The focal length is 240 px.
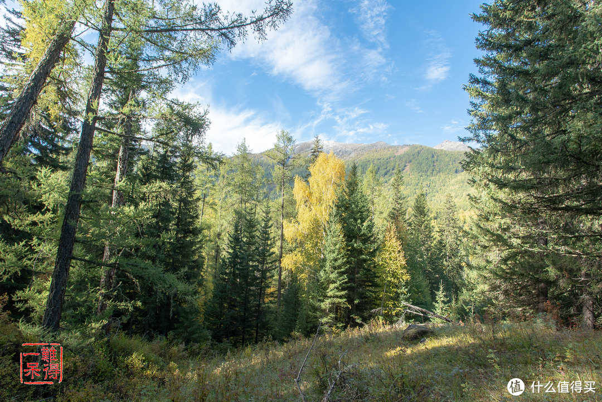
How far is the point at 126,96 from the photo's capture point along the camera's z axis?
8.66 metres

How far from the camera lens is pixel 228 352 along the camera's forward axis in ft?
27.6

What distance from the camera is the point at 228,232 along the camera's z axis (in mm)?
20328

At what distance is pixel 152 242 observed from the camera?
656cm

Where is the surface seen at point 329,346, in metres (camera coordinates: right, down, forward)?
(0.89, 4.58, 7.53)

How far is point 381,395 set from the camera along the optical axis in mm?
3604

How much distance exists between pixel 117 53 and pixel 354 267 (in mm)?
15983

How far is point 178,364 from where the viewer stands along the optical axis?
25.3 feet

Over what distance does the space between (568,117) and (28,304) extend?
1460 cm

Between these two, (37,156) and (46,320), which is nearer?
(46,320)

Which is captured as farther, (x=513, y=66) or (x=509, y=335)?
(x=513, y=66)

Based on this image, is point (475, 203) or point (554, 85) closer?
point (554, 85)

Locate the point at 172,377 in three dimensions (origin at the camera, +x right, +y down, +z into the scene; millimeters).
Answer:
(-3284, 4494, 6098)

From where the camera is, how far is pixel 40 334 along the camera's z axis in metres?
4.41

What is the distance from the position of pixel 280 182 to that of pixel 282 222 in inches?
152

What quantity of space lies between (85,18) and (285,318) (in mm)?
18612

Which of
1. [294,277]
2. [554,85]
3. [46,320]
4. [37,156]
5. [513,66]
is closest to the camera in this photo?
[46,320]

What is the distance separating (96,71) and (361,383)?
810 centimetres

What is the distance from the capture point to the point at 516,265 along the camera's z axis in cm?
748

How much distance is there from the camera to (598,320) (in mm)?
7012

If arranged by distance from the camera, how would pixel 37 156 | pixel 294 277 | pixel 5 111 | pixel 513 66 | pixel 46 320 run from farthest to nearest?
pixel 294 277 > pixel 37 156 > pixel 5 111 > pixel 513 66 > pixel 46 320

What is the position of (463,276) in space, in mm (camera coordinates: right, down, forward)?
(23537, 10941, 34562)

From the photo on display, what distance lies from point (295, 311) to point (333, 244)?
7353 millimetres
